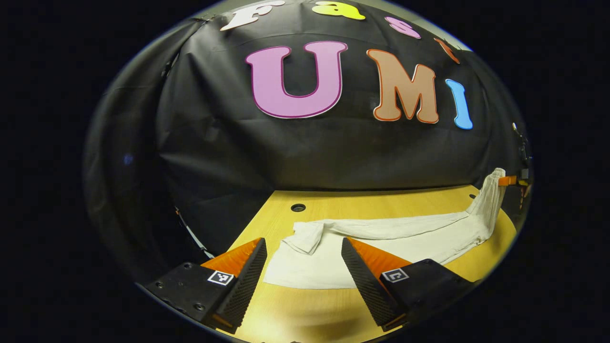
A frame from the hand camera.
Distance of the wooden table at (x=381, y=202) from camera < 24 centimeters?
No.

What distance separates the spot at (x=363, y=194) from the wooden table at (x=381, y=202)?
Between the spot at (x=363, y=194) and the wooden table at (x=381, y=202), the distance is 9.0 centimeters.

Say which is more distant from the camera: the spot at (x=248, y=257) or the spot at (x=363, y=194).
Between the spot at (x=363, y=194) and the spot at (x=248, y=257), the one that lies farther from the camera is the spot at (x=363, y=194).

